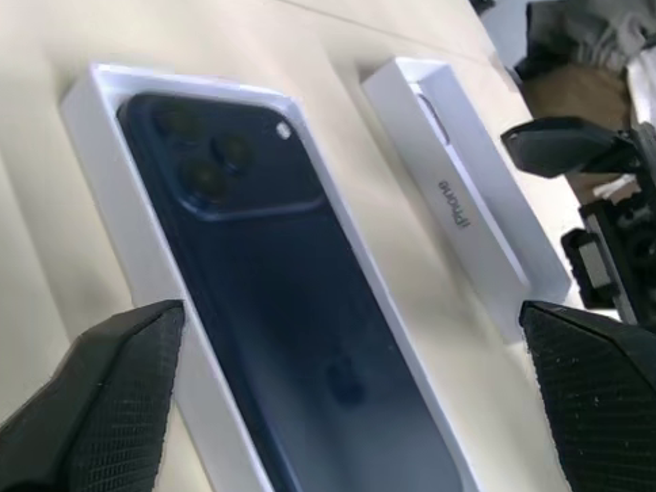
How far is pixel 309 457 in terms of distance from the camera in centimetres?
14.3

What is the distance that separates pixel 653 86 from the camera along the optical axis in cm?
90.9

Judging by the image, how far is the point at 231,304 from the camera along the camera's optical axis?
149 mm

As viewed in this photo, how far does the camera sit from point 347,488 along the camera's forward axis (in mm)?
148

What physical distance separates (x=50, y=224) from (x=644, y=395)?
5.37 inches

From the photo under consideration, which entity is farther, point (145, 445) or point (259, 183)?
point (259, 183)

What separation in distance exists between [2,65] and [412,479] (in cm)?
17.9

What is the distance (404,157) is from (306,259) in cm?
16.2

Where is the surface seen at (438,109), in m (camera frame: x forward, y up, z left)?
(0.392, 0.098, -0.079)

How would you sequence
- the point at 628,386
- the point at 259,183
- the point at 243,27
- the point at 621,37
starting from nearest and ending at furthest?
the point at 628,386
the point at 259,183
the point at 243,27
the point at 621,37

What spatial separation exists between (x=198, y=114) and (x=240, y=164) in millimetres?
21

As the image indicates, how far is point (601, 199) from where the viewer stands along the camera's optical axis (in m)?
0.248

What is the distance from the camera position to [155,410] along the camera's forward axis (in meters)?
0.084

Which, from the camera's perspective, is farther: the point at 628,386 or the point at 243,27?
the point at 243,27

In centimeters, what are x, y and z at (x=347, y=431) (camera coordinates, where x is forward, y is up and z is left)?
(16.0, -5.6, -0.6)

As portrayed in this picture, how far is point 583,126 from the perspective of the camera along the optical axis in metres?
0.212

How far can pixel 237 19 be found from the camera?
10.18 inches

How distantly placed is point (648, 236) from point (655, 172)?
0.027 meters

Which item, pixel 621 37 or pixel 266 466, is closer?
pixel 266 466

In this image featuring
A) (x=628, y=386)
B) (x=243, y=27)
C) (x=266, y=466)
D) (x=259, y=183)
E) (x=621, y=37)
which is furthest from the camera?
(x=621, y=37)

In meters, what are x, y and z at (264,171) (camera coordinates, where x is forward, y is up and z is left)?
(0.189, 0.026, 0.022)

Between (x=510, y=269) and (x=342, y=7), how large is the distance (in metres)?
0.205

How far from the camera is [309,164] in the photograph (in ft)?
0.701
